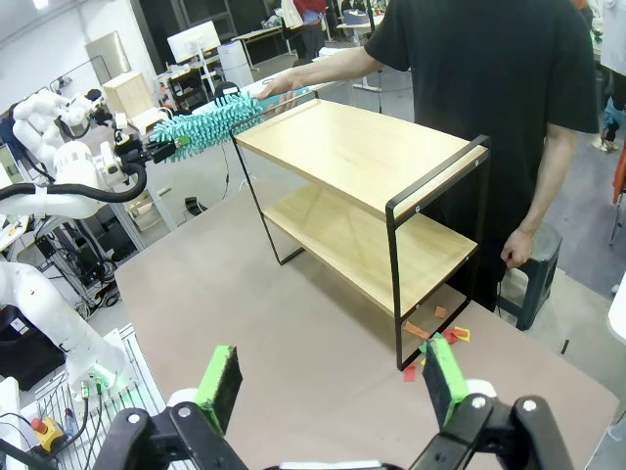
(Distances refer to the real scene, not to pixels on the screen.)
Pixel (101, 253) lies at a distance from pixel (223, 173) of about 141.1 cm.
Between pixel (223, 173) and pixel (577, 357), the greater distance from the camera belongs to pixel (223, 173).
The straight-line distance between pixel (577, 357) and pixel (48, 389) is 211.2 cm.
